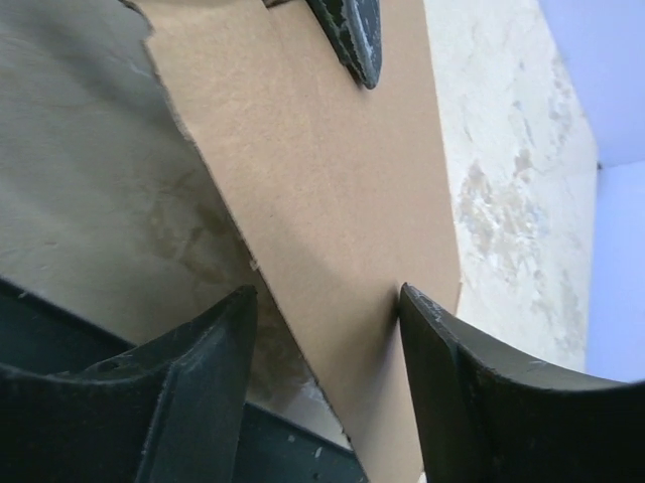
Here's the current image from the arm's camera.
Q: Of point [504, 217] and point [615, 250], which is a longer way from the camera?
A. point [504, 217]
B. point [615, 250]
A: B. point [615, 250]
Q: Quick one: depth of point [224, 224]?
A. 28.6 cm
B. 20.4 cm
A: B. 20.4 cm
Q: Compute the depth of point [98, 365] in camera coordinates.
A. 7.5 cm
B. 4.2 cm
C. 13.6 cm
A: A. 7.5 cm
